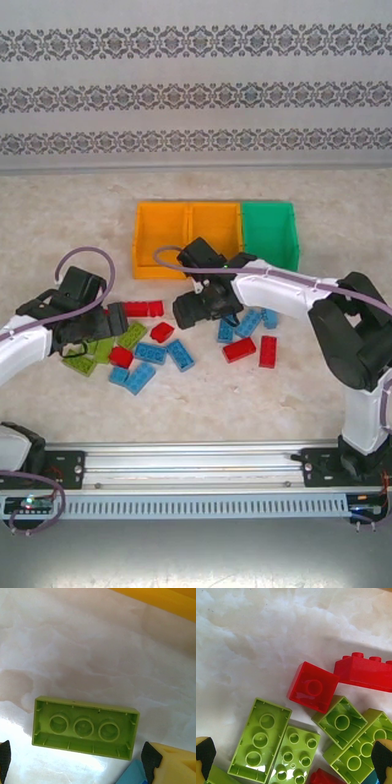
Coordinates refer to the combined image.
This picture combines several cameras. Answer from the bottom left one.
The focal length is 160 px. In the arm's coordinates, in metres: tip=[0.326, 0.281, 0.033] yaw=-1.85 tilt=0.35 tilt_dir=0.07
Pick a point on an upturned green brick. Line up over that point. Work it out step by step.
Upturned green brick: at (84, 726)
Going straight down, the gripper lands at: (78, 738)
Offset right in the image ≈ 0.004 m
Offset up in the image ≈ 0.007 m
Image right, in the arm's axes = (cos(yaw), sin(yaw)) = (cos(-1.85), sin(-1.85)) = (-0.276, -0.961)
Image up, in the arm's axes = (-sin(yaw), cos(yaw)) = (0.961, -0.276)
Move = offset right * image right + offset up * image up = 0.004 * (-0.276, -0.961) + 0.007 * (0.961, -0.276) = (0.006, -0.006) m
Target = tip + move = (0.326, 0.281) + (0.006, -0.006) = (0.332, 0.275) m
Distance to move = sqrt(0.006^2 + (-0.006)^2) = 0.008 m
Lined up before the move (within 0.02 m)? 0.008 < 0.02, so yes
